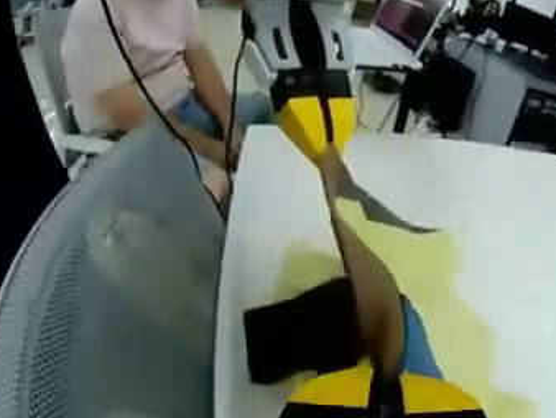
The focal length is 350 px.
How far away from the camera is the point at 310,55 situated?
8.82 inches

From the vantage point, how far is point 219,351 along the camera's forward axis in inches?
12.33

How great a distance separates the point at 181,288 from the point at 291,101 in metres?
0.217

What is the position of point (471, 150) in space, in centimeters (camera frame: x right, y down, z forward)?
(40.4, -12.8, 65.0)

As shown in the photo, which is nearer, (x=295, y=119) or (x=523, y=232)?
(x=295, y=119)

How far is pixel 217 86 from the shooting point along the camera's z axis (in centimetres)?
105.8

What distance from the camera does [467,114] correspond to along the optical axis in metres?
2.315

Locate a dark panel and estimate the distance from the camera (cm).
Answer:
[300,318], 33.7 cm

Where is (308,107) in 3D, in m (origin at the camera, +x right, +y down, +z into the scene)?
(0.017, -0.062, 0.209)

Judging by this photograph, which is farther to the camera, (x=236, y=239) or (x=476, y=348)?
(x=236, y=239)

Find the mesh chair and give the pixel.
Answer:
(111, 341)

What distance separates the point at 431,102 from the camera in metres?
2.632

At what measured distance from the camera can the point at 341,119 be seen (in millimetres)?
221

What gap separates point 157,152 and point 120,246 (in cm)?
11.7

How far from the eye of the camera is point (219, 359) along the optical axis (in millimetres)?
307

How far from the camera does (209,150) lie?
3.001 feet

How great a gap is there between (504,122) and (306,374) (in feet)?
7.598

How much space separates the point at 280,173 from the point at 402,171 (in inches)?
8.15

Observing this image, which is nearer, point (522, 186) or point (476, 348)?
point (476, 348)
